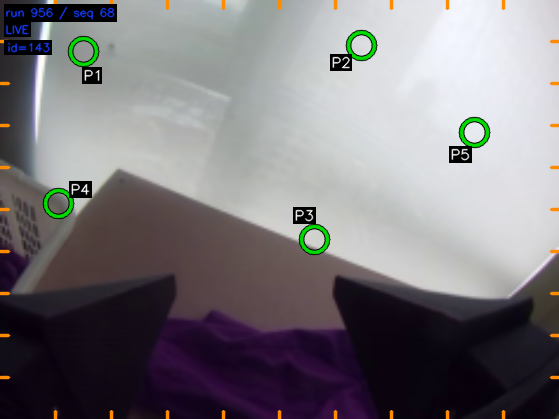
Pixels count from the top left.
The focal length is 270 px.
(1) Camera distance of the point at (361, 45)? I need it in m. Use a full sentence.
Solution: From where the picture was taken, the point at (361, 45) is about 0.396 m away.
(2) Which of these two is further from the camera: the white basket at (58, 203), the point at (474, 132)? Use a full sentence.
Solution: In terms of distance to the camera, between the white basket at (58, 203) and the point at (474, 132) the larger belongs to the point at (474, 132).
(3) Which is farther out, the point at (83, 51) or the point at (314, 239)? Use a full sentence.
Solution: Of the point at (83, 51) and the point at (314, 239), the one sitting further away is the point at (314, 239).
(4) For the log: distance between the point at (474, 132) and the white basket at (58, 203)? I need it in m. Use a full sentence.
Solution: Measured in 3D, the distance from the point at (474, 132) to the white basket at (58, 203) is 0.810 m.
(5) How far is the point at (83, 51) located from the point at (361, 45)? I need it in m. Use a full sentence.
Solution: The point at (83, 51) and the point at (361, 45) sit about 0.557 m from each other.
